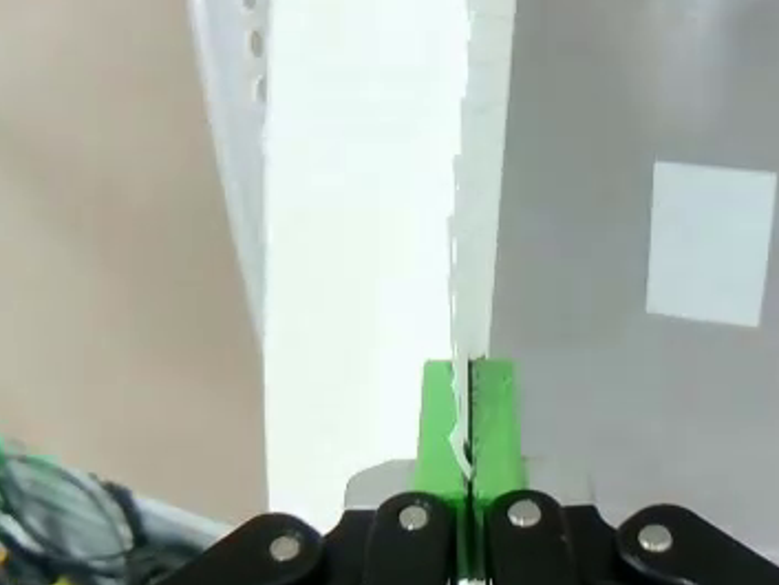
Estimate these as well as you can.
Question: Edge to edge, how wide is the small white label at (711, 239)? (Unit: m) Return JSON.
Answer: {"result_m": 0.036}

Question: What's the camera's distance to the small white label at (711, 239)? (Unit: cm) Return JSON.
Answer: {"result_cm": 22.9}

